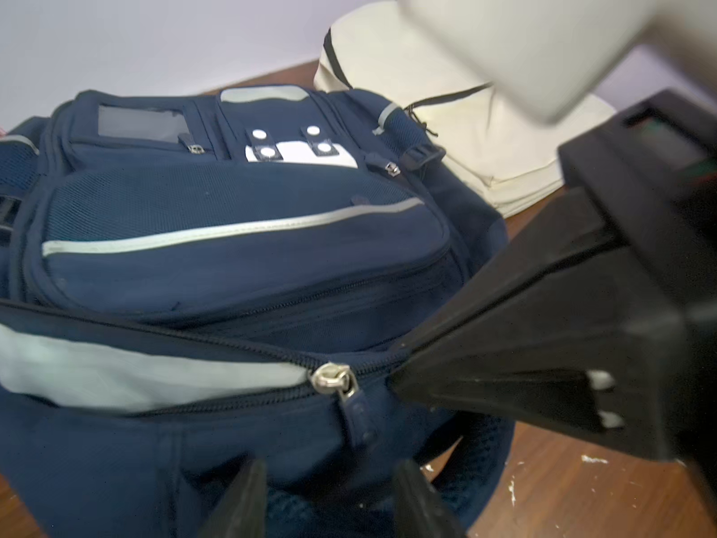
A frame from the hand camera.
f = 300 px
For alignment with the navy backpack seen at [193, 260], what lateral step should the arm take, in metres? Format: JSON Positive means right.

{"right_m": -0.067}

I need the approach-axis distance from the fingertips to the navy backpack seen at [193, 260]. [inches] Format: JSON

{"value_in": 3.1}

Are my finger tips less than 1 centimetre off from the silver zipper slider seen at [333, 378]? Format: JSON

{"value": false}

